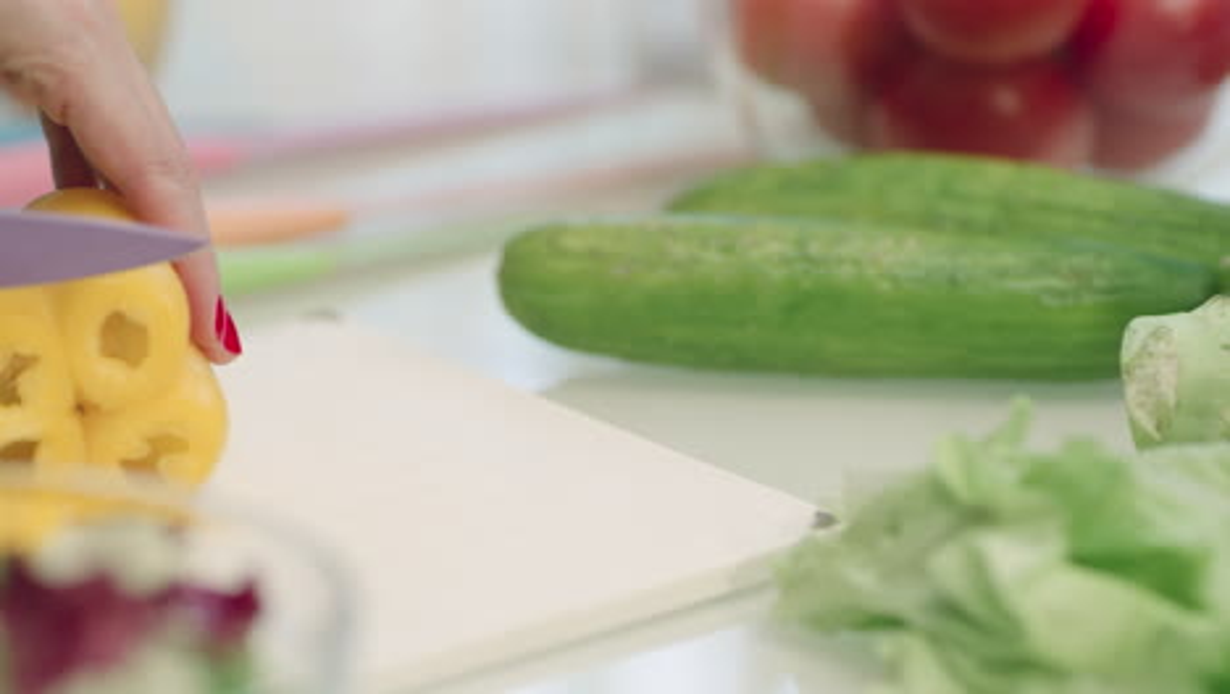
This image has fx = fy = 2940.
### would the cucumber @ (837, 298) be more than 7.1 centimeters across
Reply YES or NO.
NO

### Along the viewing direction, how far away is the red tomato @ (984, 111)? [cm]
Maybe 91.0 centimeters.

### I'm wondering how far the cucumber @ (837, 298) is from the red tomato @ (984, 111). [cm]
Looks like 17.8 centimeters.

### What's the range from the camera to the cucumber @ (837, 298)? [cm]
Roughly 75.3 centimeters.

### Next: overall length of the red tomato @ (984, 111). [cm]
close to 6.7 centimeters

